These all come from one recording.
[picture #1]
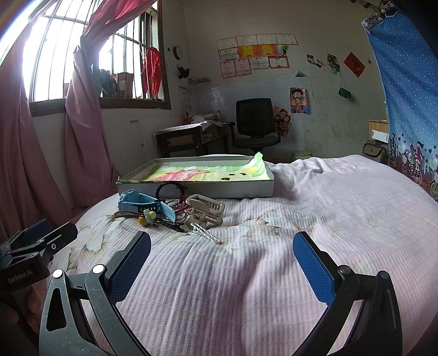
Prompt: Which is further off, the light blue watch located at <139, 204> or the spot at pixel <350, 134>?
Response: the spot at pixel <350, 134>

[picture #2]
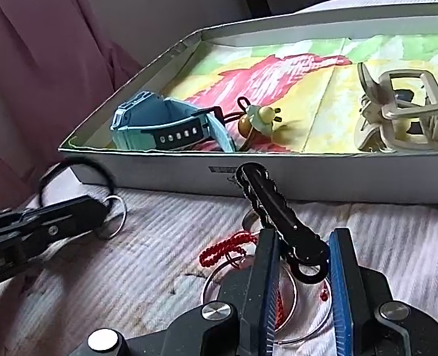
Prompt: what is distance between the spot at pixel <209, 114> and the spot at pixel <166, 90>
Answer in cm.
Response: about 15.7cm

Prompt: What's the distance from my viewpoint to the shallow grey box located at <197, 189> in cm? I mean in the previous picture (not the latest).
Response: about 32.1cm

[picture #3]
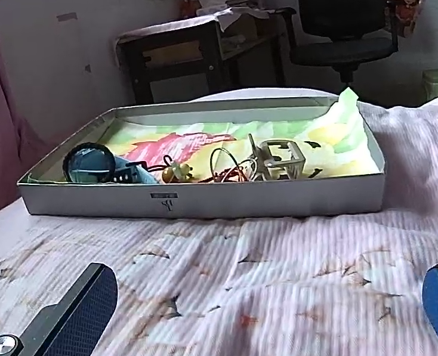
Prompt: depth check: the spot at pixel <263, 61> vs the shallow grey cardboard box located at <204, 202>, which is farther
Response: the spot at pixel <263, 61>

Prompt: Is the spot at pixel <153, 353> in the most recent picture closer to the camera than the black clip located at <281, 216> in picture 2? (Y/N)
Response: N

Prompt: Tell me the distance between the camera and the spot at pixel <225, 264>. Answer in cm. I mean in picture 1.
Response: about 15.3cm

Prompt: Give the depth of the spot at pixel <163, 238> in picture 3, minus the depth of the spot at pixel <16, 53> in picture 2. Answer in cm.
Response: -32.9cm

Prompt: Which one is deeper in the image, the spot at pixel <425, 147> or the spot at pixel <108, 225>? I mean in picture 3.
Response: the spot at pixel <425, 147>

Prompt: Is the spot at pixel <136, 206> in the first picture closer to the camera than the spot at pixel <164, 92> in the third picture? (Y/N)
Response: Y

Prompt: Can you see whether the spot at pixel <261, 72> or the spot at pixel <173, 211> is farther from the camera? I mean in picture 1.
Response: the spot at pixel <261, 72>

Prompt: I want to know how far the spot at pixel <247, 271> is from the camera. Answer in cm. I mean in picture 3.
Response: about 25.0cm

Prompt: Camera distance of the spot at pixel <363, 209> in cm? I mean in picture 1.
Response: about 21.8cm

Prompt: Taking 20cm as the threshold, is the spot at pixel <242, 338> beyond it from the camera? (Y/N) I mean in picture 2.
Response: N

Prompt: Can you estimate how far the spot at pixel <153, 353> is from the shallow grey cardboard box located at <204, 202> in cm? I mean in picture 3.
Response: about 15.1cm

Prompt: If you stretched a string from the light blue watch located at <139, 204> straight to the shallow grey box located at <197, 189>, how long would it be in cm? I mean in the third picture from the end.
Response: about 11.5cm

